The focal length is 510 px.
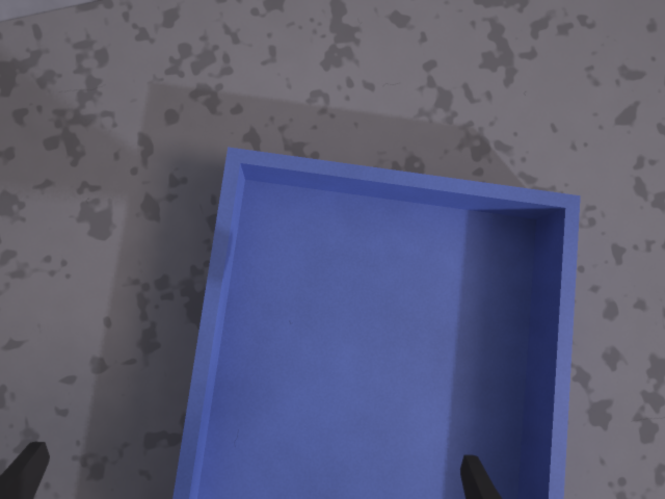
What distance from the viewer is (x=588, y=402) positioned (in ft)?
0.589

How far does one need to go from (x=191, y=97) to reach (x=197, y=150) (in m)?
0.020

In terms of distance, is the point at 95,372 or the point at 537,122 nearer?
the point at 95,372

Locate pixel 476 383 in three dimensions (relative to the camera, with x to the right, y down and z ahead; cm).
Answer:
(4.9, 4.5, 17.4)

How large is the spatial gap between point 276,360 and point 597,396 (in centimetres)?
11.2

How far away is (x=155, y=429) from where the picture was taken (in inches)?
6.50

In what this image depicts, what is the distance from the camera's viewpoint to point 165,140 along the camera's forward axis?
0.585 ft

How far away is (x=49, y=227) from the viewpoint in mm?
171

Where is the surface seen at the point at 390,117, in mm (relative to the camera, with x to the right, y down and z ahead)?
(21, -48, 187)

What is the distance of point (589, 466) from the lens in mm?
177

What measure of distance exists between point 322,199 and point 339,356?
0.178 feet

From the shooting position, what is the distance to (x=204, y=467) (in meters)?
0.162

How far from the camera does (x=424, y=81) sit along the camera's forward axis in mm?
190

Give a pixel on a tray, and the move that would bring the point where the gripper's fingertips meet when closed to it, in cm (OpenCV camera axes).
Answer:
(379,336), offset (3.4, -1.7, 5.9)

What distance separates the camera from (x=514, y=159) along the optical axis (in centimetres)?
18.9

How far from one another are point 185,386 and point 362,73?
12.8 centimetres

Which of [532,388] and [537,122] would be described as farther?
[537,122]
